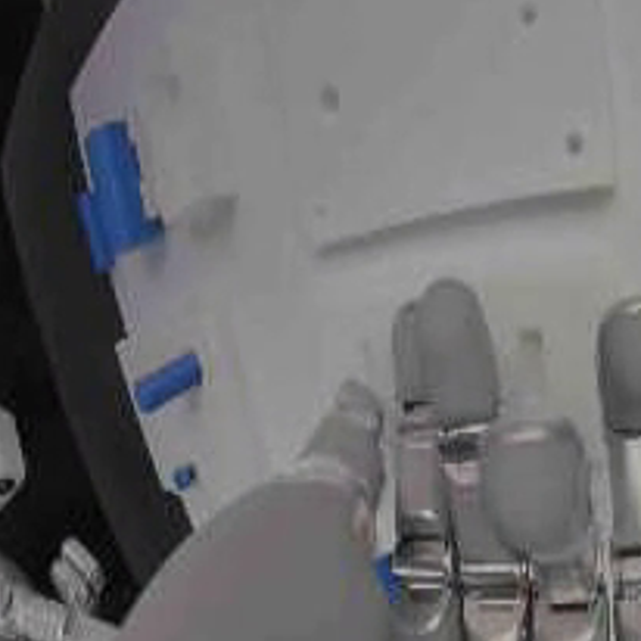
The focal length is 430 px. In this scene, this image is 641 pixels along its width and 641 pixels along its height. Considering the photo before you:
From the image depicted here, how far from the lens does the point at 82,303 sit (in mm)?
409

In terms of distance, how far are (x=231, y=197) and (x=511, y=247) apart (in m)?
0.132

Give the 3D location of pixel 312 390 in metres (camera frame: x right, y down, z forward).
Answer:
(-0.004, 0.026, 0.204)

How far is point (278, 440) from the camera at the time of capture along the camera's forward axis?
230mm

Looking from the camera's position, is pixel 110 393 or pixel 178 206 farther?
pixel 110 393

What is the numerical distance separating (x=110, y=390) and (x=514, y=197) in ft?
1.323

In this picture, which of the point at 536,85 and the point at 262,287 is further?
the point at 262,287

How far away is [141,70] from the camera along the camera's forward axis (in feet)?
0.789

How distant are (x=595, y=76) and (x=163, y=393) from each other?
0.224 m

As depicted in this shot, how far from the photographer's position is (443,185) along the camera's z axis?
13.8 cm

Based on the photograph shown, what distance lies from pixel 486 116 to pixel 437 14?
0.032m

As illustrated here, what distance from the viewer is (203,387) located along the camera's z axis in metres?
0.262

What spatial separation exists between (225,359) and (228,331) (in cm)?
1.5

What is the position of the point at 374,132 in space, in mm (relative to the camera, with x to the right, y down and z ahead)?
(18, -54, 152)

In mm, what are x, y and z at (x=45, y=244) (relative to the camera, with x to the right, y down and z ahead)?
(-308, -86, 446)

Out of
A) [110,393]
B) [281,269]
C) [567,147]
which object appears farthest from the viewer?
[110,393]

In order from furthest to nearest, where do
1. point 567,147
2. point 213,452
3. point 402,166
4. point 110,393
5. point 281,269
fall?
point 110,393
point 213,452
point 281,269
point 402,166
point 567,147

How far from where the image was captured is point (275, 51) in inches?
6.83

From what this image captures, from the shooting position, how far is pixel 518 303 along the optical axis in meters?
0.132

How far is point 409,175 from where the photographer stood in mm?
146

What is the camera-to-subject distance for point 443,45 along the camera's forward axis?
0.423 ft

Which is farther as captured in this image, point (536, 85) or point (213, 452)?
point (213, 452)

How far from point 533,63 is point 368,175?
6.4 centimetres
